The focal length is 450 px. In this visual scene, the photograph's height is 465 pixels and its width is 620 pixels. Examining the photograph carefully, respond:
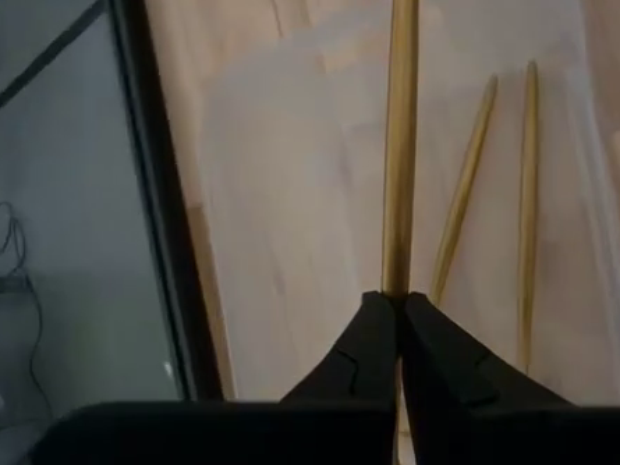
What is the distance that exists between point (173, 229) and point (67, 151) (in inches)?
76.24

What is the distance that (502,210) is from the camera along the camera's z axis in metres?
0.185

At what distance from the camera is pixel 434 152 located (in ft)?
0.668

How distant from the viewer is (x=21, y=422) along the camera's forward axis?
2.258m

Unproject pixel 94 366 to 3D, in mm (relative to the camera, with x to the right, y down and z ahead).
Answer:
(-859, 541, 1901)

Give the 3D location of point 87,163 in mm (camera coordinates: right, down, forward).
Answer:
(-875, -273, 1899)

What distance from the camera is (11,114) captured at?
7.483ft

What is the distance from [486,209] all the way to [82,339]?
2.069 metres

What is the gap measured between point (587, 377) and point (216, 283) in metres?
0.211

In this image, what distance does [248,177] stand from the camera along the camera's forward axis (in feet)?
0.900

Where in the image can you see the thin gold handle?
(400,153)

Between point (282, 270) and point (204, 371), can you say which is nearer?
point (282, 270)

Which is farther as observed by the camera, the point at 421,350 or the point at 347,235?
the point at 347,235

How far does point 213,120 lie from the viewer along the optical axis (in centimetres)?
29.2

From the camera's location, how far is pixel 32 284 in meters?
2.180

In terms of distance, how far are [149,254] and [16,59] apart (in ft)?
8.011

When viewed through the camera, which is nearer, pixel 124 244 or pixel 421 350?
pixel 421 350

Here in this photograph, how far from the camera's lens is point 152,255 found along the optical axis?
0.310m
